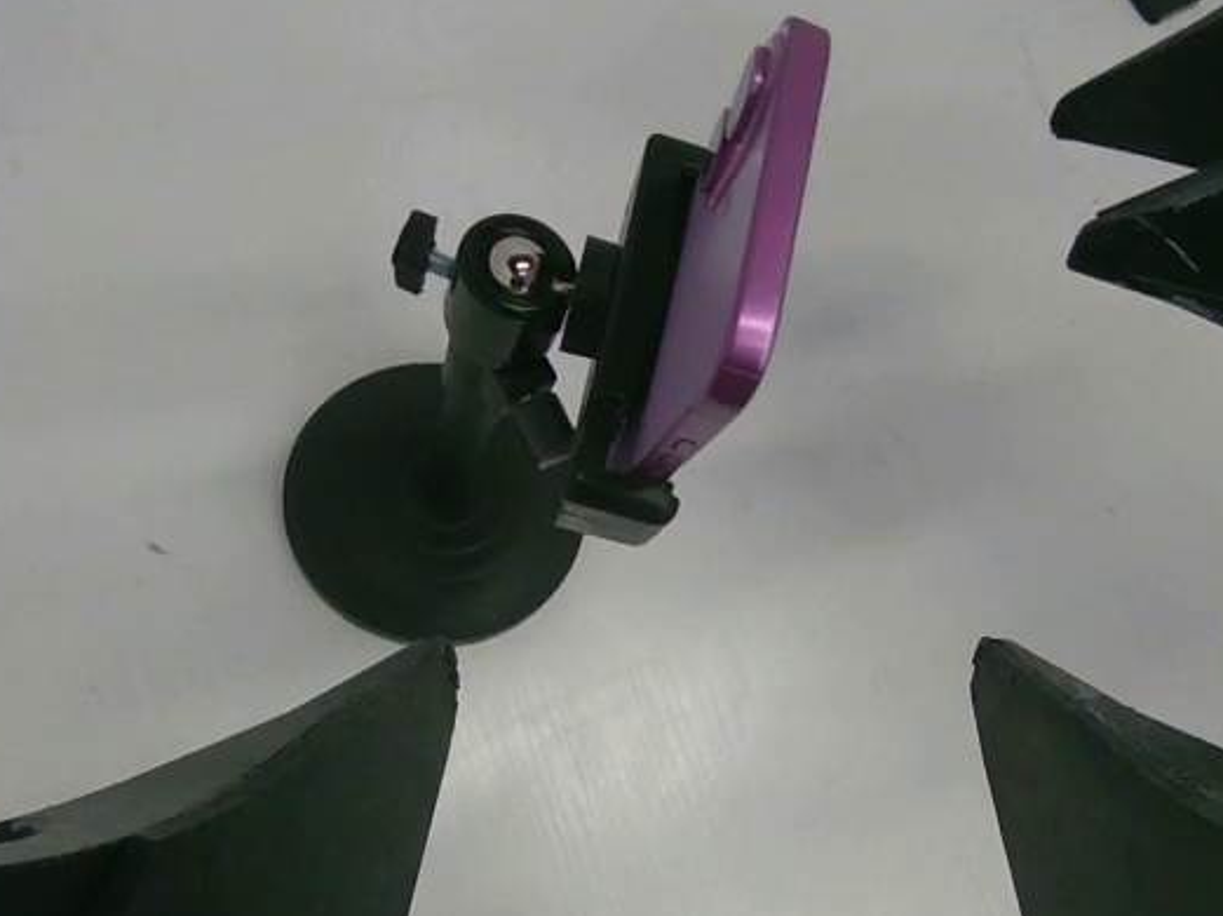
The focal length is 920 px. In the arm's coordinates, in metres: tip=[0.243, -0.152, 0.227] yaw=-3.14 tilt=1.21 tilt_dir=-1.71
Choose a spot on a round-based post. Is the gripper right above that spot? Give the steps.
Round-based post: at (423, 501)
Where the gripper would land: (508, 757)
Gap right in the image: about -0.041 m
Gap up in the image: about 0.092 m
Image right, in the arm's axes = (cos(yaw), sin(yaw)) = (cos(-3.14), sin(-3.14)) = (-1.000, -0.002)
Image up, in the arm's axes = (-sin(yaw), cos(yaw)) = (0.002, -1.000)
Move = gap right * image right + gap up * image up = -0.041 * (-1.000, -0.002) + 0.092 * (0.002, -1.000) = (0.041, -0.092) m
Goal = tip + move = (0.243, -0.152) + (0.041, -0.092) = (0.284, -0.244) m
Length of the move = sqrt(0.041^2 + (-0.092)^2) = 0.101 m
Lined up (within 0.02 m)? 0.101 >= 0.02, so no
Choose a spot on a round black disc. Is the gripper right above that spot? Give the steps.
Round black disc: at (414, 571)
Where the gripper would land: (508, 757)
Gap right in the image: about -0.041 m
Gap up in the image: about 0.065 m
Image right, in the arm's axes = (cos(yaw), sin(yaw)) = (cos(-3.14), sin(-3.14)) = (-1.000, -0.002)
Image up, in the arm's axes = (-sin(yaw), cos(yaw)) = (0.002, -1.000)
Move = gap right * image right + gap up * image up = -0.041 * (-1.000, -0.002) + 0.065 * (0.002, -1.000) = (0.041, -0.065) m
Goal = tip + move = (0.243, -0.152) + (0.041, -0.065) = (0.284, -0.217) m
Length of the move = sqrt(0.041^2 + (-0.065)^2) = 0.077 m
Lined up (within 0.02 m)? 0.077 >= 0.02, so no
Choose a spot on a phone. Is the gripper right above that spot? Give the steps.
Phone: at (747, 205)
Where the gripper would land: (508, 757)
Gap right in the image: about -0.003 m
Gap up in the image: about 0.071 m
Image right, in the arm's axes = (cos(yaw), sin(yaw)) = (cos(-3.14), sin(-3.14)) = (-1.000, -0.002)
Image up, in the arm's axes = (-sin(yaw), cos(yaw)) = (0.002, -1.000)
Move = gap right * image right + gap up * image up = -0.003 * (-1.000, -0.002) + 0.071 * (0.002, -1.000) = (0.003, -0.071) m
Goal = tip + move = (0.243, -0.152) + (0.003, -0.071) = (0.246, -0.223) m
Length of the move = sqrt(0.003^2 + (-0.071)^2) = 0.071 m
Lined up (within 0.02 m)? 0.071 >= 0.02, so no
